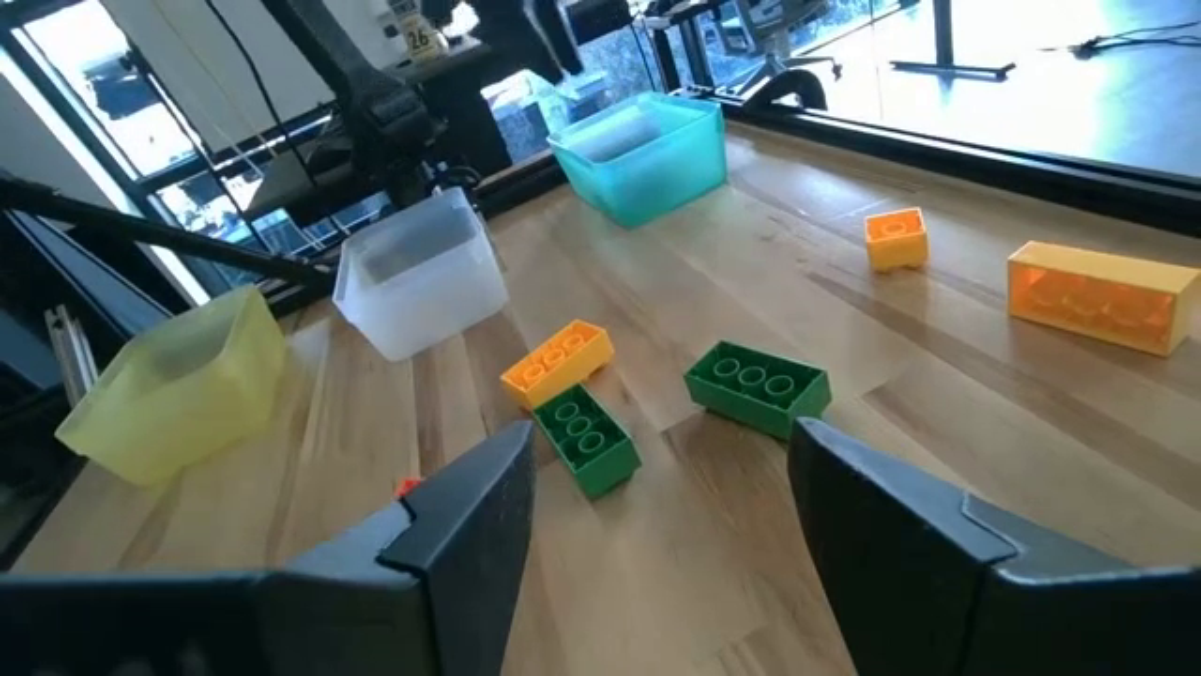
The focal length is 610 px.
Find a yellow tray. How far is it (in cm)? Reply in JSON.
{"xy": [181, 397], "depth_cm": 44.1}
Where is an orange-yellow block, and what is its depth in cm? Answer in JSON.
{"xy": [1108, 297], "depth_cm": 25.4}
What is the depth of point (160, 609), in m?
0.036
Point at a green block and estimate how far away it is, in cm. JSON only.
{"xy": [753, 385], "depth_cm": 29.1}
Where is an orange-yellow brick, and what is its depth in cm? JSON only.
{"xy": [894, 231], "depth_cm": 35.3}
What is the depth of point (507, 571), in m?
0.087
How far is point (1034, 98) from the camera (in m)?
2.587
